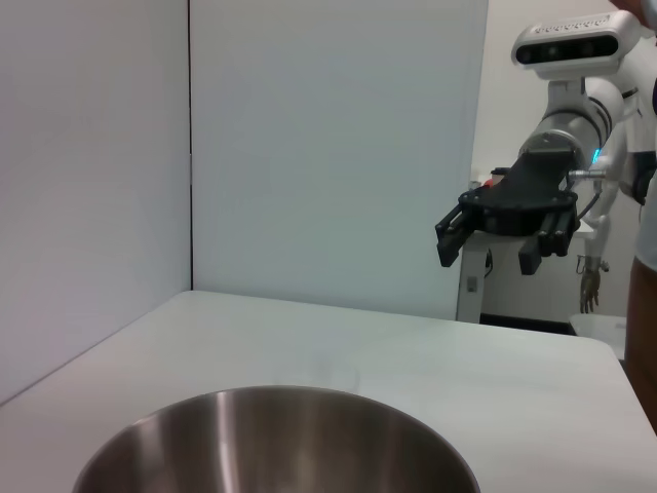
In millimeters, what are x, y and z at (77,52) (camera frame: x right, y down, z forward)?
(-246, -199, 638)

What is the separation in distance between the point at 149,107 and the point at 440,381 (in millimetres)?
485

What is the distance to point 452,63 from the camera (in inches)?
31.42

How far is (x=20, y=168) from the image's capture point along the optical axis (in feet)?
1.887

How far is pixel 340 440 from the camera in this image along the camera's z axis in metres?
0.425

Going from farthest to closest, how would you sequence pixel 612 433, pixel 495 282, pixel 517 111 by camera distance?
pixel 495 282 > pixel 517 111 > pixel 612 433

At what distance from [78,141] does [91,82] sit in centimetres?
6.5

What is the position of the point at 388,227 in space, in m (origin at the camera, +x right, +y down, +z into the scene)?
(0.094, -0.030, 0.873)

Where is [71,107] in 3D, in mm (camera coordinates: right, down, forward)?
(-253, -144, 638)

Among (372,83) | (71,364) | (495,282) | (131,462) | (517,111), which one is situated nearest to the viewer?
(131,462)

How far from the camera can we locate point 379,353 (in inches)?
29.23

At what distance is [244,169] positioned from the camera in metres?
0.905

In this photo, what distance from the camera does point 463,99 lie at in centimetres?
80.4

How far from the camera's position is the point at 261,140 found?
887 millimetres

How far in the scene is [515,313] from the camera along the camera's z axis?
2697mm

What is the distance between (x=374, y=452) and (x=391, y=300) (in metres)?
0.494

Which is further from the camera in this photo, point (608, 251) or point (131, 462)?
point (608, 251)

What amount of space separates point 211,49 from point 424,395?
54.9 cm

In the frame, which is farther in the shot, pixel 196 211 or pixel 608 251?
pixel 608 251

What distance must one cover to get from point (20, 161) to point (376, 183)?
1.485ft

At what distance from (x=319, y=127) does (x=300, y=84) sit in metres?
0.063

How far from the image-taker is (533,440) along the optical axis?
22.27 inches

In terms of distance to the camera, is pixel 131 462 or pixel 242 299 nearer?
pixel 131 462
